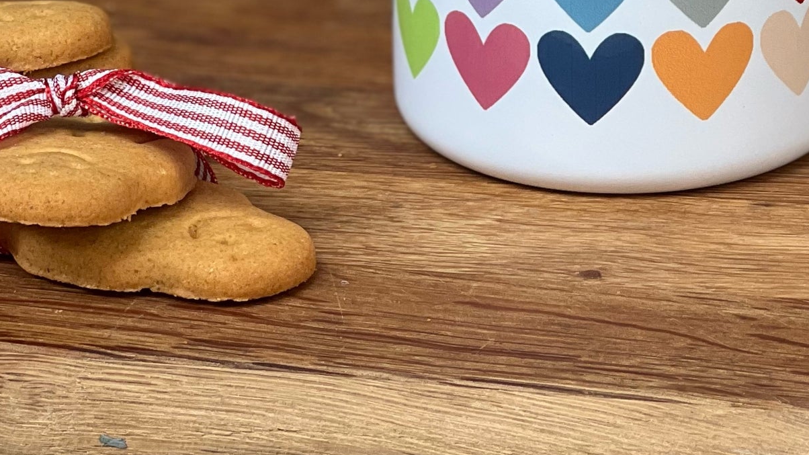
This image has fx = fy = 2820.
The distance between the lens and the surface at (193,245) is 448 millimetres.
The distance from the camera to the cookie at (173,249) is 448 millimetres.
A string stretched from the cookie at (173,249) to the surface at (37,91) would measure 35 millimetres.
The estimated depth of the surface at (594,187) from the camera is 481 millimetres.
In the real scene, the surface at (662,335) and the surface at (193,245) are separated by 76 millimetres, point to point.
The estimated depth of the surface at (662,335) from the camera is 445 millimetres.
